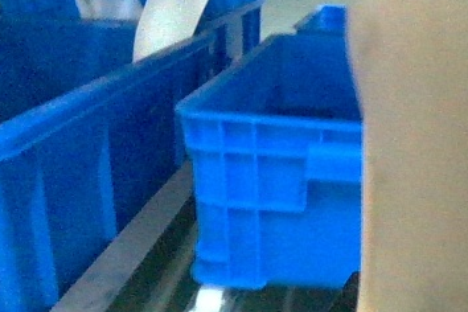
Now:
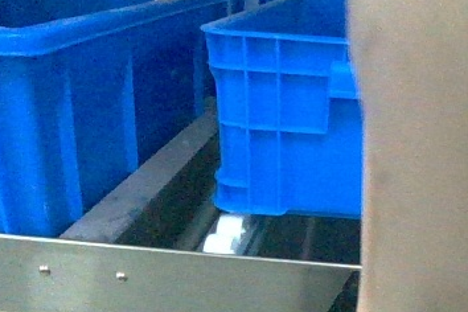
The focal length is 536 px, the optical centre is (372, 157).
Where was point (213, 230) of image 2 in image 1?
[192, 305]
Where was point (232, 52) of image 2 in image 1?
[208, 131]
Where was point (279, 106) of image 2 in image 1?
[257, 186]
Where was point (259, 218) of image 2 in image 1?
[239, 292]
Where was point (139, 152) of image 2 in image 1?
[117, 215]
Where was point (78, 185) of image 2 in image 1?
[53, 269]
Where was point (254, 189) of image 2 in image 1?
[233, 264]
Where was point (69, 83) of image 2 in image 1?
[40, 172]
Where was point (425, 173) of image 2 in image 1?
moved
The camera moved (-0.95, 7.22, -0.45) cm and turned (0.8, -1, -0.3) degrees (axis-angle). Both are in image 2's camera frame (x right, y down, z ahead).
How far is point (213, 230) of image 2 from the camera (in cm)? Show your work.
Match in image 1: (192, 305)
Lens distortion: small
Without the rotation = (192, 305) rotated by (-0.8, 1, 0.3) degrees = (201, 311)
Parallax in y = 311 - 230 = 81 px
Pixels from centre = 311 - 157 = 154 px
Depth = (focal length · move down - pixels from centre · move ahead) / parallax = (536 · 7.22 - 154 · (-0.45)) / 81 = (3869.92 - (-69.3)) / 81 = 3939.22 / 81 = 48.6 cm
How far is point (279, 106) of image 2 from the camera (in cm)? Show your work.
Match in image 1: (257, 186)
Lens distortion: small
Without the rotation = (257, 186) rotated by (-0.8, 1, 0.3) degrees = (266, 193)
Parallax in y = 193 - 106 = 87 px
Pixels from centre = 193 - 157 = 36 px
Depth = (focal length · move down - pixels from centre · move ahead) / parallax = (536 · 7.22 - 36 · (-0.45)) / 87 = (3869.92 - (-16.2)) / 87 = 3886.12 / 87 = 44.7 cm
